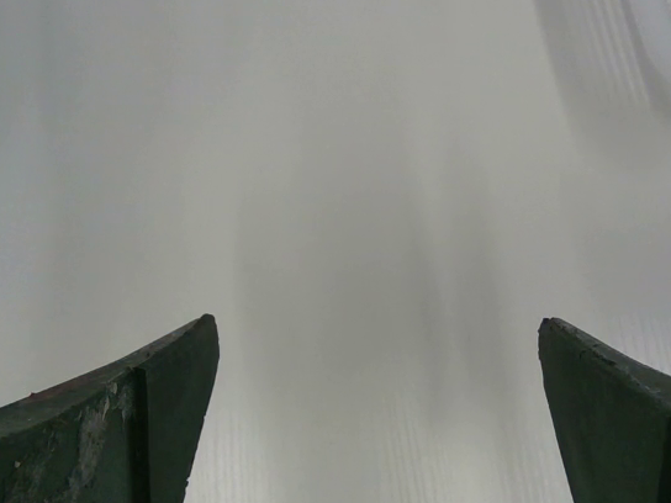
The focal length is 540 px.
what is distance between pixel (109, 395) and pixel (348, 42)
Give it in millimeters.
The distance of pixel (109, 395) from pixel (348, 42) is about 327 mm.
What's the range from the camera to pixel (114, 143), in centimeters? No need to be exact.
The z-distance from the camera to pixel (114, 143) is 42 cm.
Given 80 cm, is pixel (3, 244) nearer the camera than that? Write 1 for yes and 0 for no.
1
